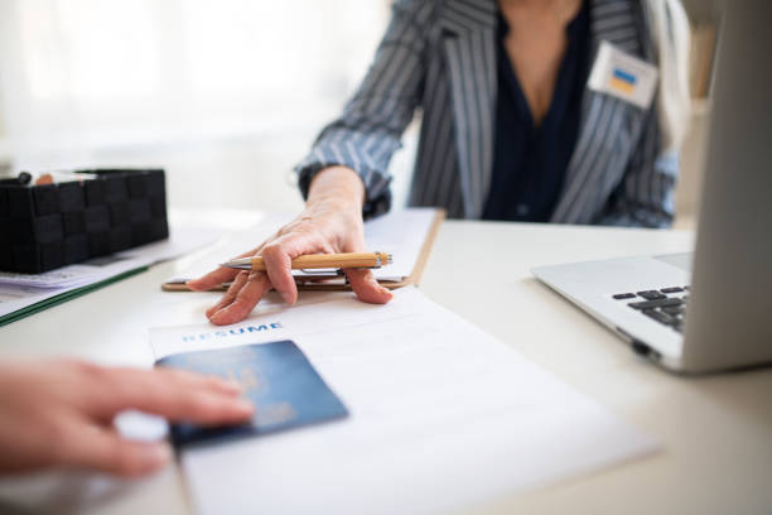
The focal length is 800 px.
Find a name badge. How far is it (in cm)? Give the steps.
Position in the image: (623, 76)
Opposite edges: (596, 61), (654, 92)
Apparent size = sqrt((654 - 596)^2 + (92 - 61)^2) = 66 px
Real size ≈ 8.6 cm
Depth = focal length * real size / apparent size = 800 * 8.6 / 66 = 104.2 cm
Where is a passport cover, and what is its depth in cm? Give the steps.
Position in the image: (264, 388)
Opposite edges: (158, 365), (342, 403)
Apparent size = sqrt((342 - 158)^2 + (403 - 365)^2) = 188 px
Real size ≈ 11.3 cm
Depth = focal length * real size / apparent size = 800 * 11.3 / 188 = 48.1 cm
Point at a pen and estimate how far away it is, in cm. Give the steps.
Position in the image: (319, 261)
Opposite edges: (220, 265), (390, 259)
Apparent size = sqrt((390 - 220)^2 + (265 - 259)^2) = 170 px
Real size ≈ 13.4 cm
Depth = focal length * real size / apparent size = 800 * 13.4 / 170 = 63.1 cm
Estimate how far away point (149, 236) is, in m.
0.817
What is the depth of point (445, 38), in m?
1.061
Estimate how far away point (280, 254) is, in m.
0.611
